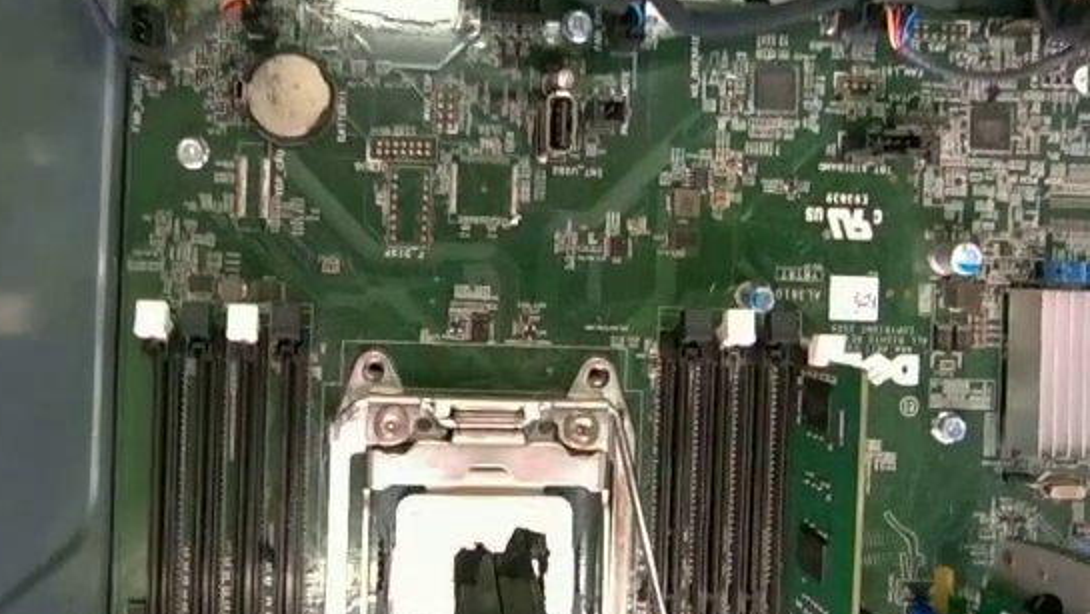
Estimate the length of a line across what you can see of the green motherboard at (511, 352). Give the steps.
Actual size ≈ 23.2 cm
Edge pixels: (121, 351), (1057, 354)
Size in the image = √((1057 − 121)² + (354 − 351)²) = 936 px
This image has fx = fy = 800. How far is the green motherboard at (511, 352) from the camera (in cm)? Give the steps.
Distance from the camera = focal length × actual size / size in the image = 800 × 23.2 / 936 = 19.8 cm
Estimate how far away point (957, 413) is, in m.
0.205
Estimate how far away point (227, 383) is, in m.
0.193
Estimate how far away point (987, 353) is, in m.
0.206
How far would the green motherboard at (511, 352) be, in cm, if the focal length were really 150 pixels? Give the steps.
Distance from the camera = focal length × actual size / size in the image = 150 × 23.2 / 936 = 3.7 cm
